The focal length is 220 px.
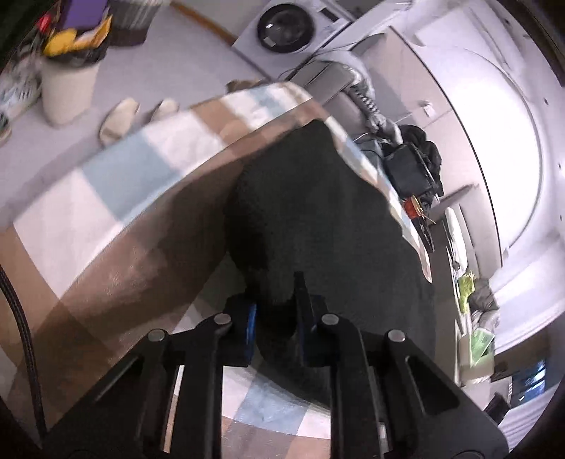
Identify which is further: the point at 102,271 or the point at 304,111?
the point at 304,111

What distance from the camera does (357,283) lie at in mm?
233

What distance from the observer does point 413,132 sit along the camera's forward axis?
6.583 feet

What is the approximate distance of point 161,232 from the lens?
0.453 feet

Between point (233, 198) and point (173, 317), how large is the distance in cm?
9.7

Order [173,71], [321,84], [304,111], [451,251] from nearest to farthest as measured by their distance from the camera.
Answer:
[304,111]
[173,71]
[321,84]
[451,251]

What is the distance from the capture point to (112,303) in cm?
9.8

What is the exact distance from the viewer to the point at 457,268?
967 millimetres

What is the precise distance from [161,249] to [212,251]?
39mm

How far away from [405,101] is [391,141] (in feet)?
3.246

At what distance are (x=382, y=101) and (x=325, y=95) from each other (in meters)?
0.968

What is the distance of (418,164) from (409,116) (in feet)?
5.081

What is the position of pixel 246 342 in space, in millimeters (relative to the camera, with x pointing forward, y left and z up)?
(69, 10, -43)

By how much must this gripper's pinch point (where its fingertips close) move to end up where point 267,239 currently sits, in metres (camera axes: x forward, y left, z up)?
(0.021, 0.005, 0.022)

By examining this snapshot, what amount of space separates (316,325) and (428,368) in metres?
0.047

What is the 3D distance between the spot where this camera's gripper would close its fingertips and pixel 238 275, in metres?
0.044

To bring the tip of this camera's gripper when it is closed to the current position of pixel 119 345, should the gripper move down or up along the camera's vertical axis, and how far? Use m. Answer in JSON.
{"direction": "down", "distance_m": 0.039}

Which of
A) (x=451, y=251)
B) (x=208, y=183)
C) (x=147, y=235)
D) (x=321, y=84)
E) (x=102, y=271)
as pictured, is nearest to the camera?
(x=102, y=271)

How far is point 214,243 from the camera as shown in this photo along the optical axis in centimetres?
16.2

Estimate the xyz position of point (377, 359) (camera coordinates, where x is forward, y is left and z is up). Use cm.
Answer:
(6.2, -3.8, -5.1)

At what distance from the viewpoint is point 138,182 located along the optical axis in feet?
0.461

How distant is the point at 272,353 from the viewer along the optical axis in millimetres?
130

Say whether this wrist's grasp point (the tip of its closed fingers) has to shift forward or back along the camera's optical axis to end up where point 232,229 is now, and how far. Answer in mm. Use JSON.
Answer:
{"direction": "forward", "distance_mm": 33}

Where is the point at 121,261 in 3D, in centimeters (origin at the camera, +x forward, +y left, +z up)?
(11.2, 9.8, -2.5)

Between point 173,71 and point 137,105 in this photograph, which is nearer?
point 137,105

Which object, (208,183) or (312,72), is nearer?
(208,183)

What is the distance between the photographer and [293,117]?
0.344 metres
